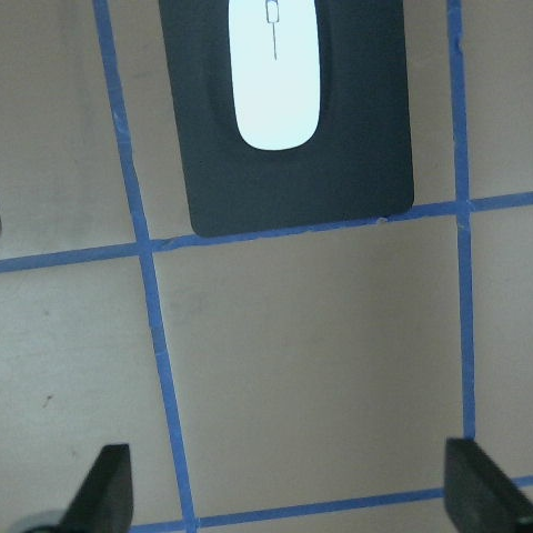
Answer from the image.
How far forward, along the gripper's axis, is the mouse from the tips of the jaws, in cm? Round it. Number only.
20
